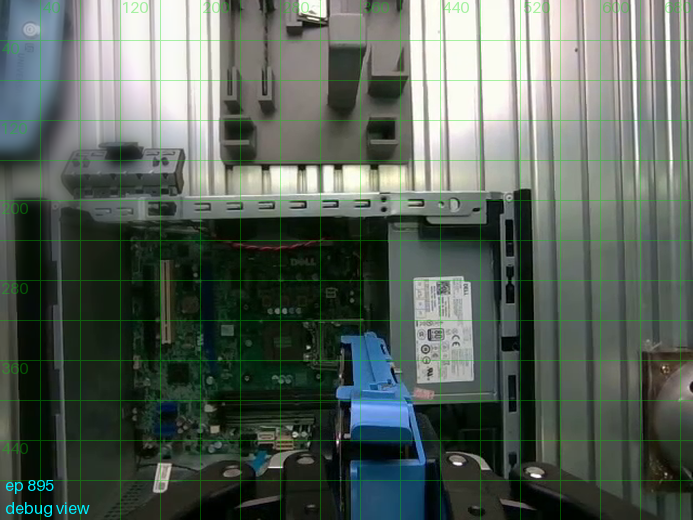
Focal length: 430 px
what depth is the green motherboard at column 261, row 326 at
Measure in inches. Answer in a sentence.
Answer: Relative to the camera, the green motherboard at column 261, row 326 sits at a depth of 17.7 in.
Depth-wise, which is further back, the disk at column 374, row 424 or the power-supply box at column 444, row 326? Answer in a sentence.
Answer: Seen from the camera, of the disk at column 374, row 424 and the power-supply box at column 444, row 326 the further one is the power-supply box.
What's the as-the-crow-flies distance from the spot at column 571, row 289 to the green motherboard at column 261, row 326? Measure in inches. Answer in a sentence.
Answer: From the spot at column 571, row 289 to the green motherboard at column 261, row 326 it is 13.7 in.
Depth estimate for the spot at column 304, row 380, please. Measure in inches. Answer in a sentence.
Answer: The spot at column 304, row 380 sits 17.8 in from the camera.
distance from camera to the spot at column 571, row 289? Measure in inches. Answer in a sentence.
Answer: The distance from the camera to the spot at column 571, row 289 is 19.0 in.
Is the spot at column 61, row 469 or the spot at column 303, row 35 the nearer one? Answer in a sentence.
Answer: In the comparison between the spot at column 61, row 469 and the spot at column 303, row 35, the closer to the camera is the spot at column 61, row 469.
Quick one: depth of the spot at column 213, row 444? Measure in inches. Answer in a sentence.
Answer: The estimated depth of the spot at column 213, row 444 from the camera is 17.6 in.
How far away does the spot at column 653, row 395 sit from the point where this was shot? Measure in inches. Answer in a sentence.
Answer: In camera coordinates, the spot at column 653, row 395 has a depth of 18.8 in.
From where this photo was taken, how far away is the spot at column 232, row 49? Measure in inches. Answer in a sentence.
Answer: Looking through the camera, the spot at column 232, row 49 is about 18.0 in away.
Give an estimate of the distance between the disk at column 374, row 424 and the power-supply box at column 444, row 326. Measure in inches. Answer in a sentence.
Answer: A straight line from the disk at column 374, row 424 to the power-supply box at column 444, row 326 would be 8.1 in long.
